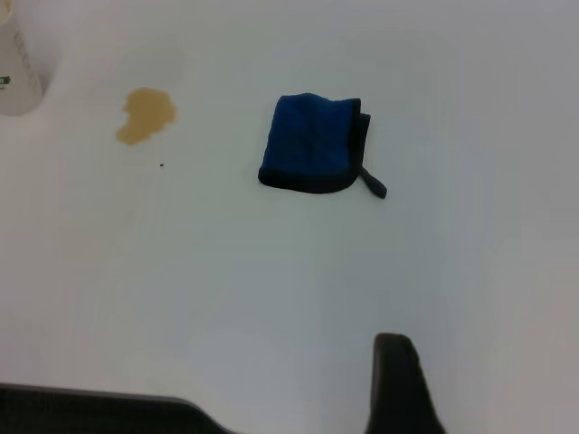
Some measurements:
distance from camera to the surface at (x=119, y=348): 19.3 inches
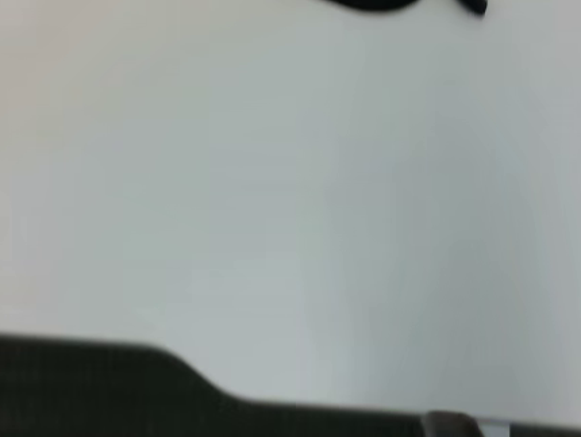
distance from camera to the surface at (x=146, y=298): 18.1 inches
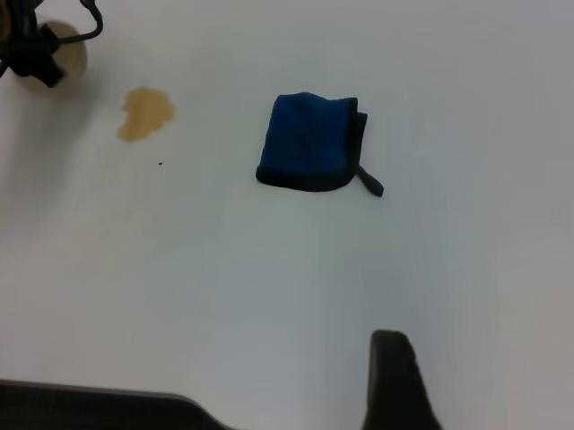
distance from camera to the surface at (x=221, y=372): 18.7 inches
